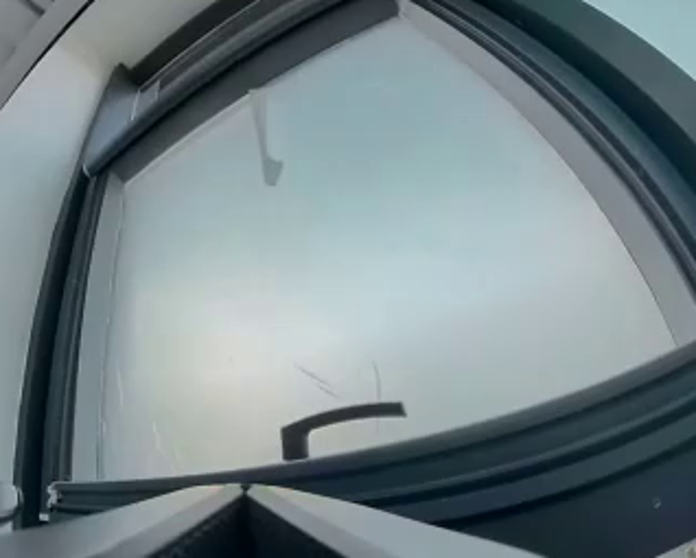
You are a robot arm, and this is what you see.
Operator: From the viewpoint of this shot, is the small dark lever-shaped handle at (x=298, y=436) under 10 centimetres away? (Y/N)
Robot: N
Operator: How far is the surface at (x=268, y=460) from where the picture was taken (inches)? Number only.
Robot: 12.3
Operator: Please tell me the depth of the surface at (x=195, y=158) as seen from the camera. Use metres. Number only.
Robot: 0.616
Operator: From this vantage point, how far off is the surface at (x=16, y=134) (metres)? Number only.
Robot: 0.491
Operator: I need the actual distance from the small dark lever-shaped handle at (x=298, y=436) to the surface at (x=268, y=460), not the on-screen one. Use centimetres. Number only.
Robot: 5.5
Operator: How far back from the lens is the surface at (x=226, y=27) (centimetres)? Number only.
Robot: 99.5
